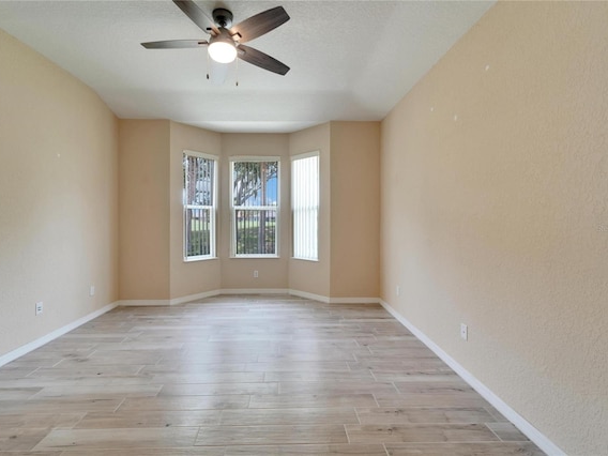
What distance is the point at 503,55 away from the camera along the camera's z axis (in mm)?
1898

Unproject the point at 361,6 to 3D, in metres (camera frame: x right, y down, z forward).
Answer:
(0.43, -1.67, 2.18)

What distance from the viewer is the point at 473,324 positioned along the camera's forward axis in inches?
85.9

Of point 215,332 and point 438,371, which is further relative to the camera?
point 215,332

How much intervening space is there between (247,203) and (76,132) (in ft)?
8.15

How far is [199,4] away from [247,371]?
2861mm

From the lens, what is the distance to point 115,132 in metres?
3.96

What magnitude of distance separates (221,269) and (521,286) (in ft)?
13.5

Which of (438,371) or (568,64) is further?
(438,371)

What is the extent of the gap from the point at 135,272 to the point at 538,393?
14.7ft

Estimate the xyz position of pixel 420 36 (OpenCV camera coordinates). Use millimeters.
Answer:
(958, -1589, 2422)

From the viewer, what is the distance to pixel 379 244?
4.31m

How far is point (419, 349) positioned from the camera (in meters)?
2.77

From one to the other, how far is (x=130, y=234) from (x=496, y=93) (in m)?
4.47

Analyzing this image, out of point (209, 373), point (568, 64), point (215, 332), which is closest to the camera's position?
point (568, 64)

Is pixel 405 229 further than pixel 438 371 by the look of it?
Yes

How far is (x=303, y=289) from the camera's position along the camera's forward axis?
4.69 m

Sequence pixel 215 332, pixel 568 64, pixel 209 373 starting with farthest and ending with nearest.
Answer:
pixel 215 332 → pixel 209 373 → pixel 568 64

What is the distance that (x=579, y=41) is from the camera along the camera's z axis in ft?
4.66

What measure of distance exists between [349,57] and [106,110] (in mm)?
3247

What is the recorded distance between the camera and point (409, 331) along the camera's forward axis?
323 centimetres

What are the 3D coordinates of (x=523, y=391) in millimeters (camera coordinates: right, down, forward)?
(1284, 958, 1734)

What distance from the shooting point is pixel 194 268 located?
445 cm
